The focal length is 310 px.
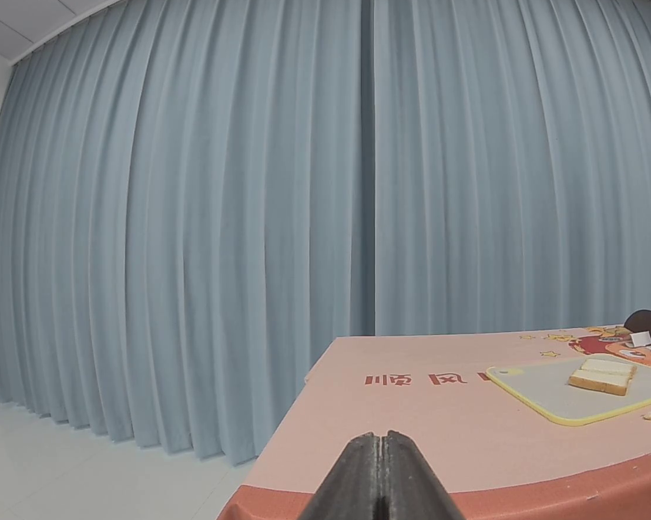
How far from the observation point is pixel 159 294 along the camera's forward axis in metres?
1.344

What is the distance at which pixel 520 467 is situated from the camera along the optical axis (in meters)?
0.174

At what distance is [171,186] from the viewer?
1.382 metres

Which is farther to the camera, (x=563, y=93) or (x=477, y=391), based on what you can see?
(x=563, y=93)

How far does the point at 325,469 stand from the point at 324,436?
0.050 m

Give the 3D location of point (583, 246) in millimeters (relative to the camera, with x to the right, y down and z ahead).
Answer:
(1146, -79, 1095)

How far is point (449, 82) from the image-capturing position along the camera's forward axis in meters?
1.230

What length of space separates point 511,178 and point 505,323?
0.628 m

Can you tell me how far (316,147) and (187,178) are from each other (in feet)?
1.952

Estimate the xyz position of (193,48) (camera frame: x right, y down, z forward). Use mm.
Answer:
(-734, -1127, 1432)

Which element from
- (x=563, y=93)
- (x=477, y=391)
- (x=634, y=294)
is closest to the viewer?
(x=477, y=391)

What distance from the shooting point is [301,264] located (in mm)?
1238

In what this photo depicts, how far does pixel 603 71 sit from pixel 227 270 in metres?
2.184

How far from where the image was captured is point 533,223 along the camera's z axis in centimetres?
113.0

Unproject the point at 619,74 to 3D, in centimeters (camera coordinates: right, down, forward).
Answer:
(156.6, -107.7, 108.3)

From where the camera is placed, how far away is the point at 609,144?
1.084 m

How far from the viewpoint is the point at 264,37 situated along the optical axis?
1.363 metres

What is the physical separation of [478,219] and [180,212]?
128.5cm

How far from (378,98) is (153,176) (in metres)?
1.081

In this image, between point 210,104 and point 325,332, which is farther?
point 210,104

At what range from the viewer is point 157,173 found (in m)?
1.377

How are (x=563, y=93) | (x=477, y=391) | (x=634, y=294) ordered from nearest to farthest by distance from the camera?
(x=477, y=391) → (x=634, y=294) → (x=563, y=93)
